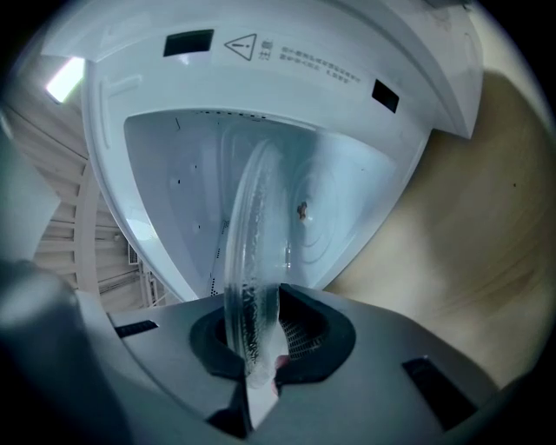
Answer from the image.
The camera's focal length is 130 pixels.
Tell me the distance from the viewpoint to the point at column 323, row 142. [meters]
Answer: About 0.174 m from the camera.
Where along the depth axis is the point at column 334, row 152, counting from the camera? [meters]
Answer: That's 0.152 m.
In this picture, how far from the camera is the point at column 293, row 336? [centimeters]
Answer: The camera is 8.0 cm from the point at column 293, row 336.
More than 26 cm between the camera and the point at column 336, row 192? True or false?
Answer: false
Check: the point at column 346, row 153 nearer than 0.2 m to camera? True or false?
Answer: true
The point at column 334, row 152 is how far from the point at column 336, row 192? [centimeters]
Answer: The distance is about 5.3 cm.
